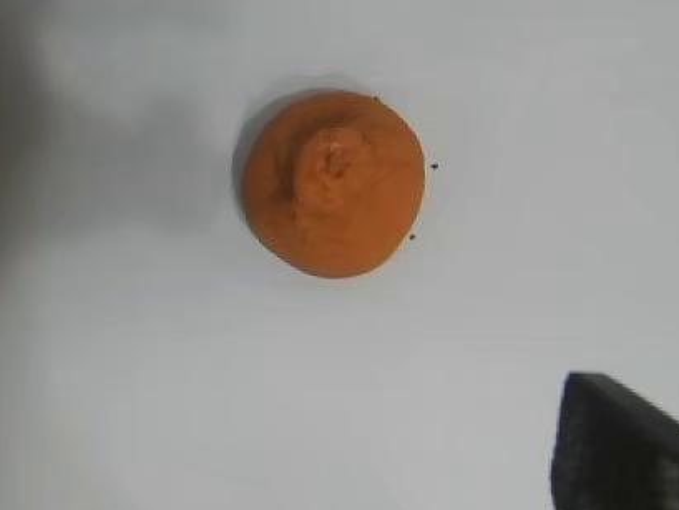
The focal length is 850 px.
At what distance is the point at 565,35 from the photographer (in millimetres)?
429

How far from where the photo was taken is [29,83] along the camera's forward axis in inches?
17.10

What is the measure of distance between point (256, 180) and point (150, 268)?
0.237 feet

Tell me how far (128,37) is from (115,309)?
5.62 inches

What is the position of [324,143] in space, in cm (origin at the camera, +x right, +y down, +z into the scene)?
(-0.6, -4.8, 36.5)

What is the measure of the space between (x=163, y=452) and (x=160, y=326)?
0.198 ft

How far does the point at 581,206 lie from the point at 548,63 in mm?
73

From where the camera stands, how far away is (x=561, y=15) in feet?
1.410

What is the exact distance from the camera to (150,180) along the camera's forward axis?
42.7 cm

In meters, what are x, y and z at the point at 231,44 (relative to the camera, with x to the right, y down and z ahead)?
(-0.056, -0.109, 0.434)

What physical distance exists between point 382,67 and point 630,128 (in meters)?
0.122

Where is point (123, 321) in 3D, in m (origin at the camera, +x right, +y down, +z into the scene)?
(-0.108, 0.033, 0.420)

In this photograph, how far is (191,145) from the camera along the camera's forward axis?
42.9 cm

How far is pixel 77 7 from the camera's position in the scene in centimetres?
43.8

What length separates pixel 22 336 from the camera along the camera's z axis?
0.422 meters

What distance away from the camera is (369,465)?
408 millimetres

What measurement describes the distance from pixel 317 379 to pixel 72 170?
6.48 inches

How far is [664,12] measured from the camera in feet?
1.406
